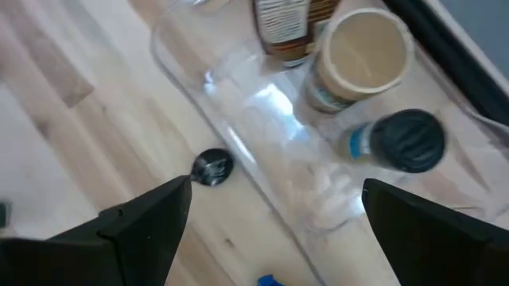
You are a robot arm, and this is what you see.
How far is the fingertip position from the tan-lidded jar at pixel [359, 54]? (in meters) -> 0.118 meters
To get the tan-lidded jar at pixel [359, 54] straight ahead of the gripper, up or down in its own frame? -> up
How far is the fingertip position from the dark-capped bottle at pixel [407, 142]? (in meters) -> 0.116 meters
